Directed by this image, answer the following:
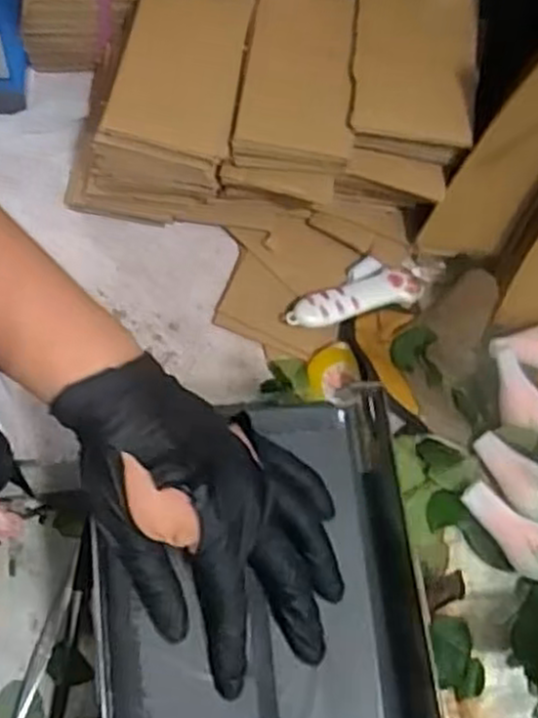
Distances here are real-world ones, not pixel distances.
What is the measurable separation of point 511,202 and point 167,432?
337 millimetres

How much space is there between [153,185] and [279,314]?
0.142 m

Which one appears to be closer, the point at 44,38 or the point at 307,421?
the point at 307,421

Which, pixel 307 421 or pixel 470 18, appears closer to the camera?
pixel 307 421

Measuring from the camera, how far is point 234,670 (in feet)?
1.189

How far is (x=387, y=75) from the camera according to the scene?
514mm

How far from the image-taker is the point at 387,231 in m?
0.608

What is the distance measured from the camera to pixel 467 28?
0.530 m

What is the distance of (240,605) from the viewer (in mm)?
355

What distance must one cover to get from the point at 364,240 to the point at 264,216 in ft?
0.273

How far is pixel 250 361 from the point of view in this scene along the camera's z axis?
58.6cm

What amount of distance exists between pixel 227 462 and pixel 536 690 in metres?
0.309

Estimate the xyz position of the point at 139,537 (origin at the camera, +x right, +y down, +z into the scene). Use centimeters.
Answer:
(-6.1, 8.1, 35.0)

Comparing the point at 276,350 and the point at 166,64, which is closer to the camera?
the point at 166,64

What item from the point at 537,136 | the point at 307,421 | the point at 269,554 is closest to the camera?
the point at 269,554

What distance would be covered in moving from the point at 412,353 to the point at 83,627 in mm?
308

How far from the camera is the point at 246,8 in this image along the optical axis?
1.757ft

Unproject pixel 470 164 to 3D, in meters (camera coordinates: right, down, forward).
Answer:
(0.138, -0.137, 0.525)

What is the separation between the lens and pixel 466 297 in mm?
581

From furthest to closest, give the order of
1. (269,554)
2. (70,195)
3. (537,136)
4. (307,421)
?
(70,195), (537,136), (307,421), (269,554)

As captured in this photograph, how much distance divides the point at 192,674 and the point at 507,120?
0.373 m

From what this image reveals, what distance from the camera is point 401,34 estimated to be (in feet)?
1.712

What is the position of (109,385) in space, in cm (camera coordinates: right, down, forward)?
(-7.3, 1.1, 33.5)
